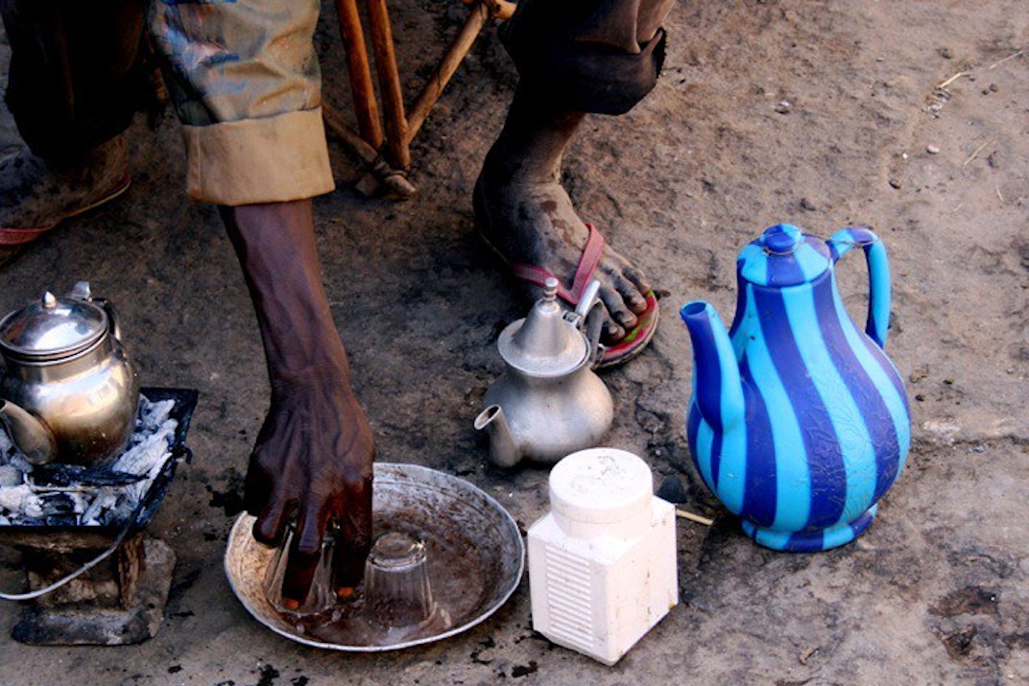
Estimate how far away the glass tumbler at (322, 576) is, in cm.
280.9
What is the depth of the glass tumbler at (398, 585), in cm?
276.2
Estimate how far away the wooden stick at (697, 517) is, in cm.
295.9
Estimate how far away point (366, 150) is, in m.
4.023
